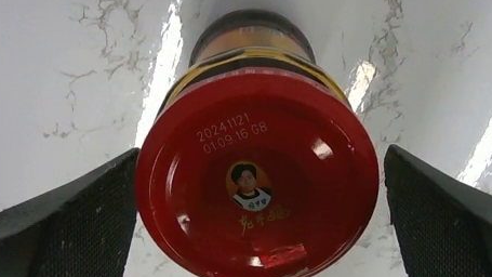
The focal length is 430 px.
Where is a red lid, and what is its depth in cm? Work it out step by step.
Pixel: (256, 174)
Endpoints: (175, 260), (337, 98)
Apparent size = √((337 − 175)² + (260 − 98)²) = 229 px
Actual size ≈ 6.4 cm
Distance = focal length × actual size ÷ apparent size = 430 × 6.4 ÷ 229 = 12.0 cm
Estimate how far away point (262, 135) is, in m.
0.106
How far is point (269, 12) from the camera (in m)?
0.231
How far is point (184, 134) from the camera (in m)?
0.106
